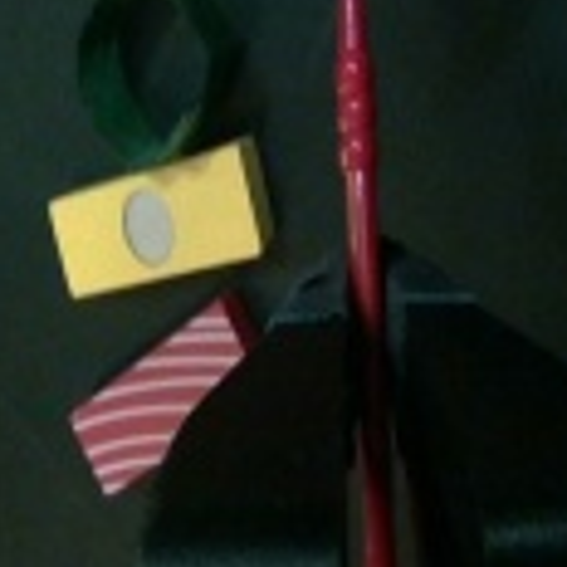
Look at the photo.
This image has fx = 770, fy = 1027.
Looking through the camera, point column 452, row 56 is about 18.3 cm away.
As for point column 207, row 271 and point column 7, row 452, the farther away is point column 7, row 452.
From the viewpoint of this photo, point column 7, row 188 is 27.3 cm away.
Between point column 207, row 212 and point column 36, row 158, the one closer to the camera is point column 207, row 212.
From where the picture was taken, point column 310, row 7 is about 20.0 cm away.
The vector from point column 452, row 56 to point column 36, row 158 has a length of 14.8 cm.
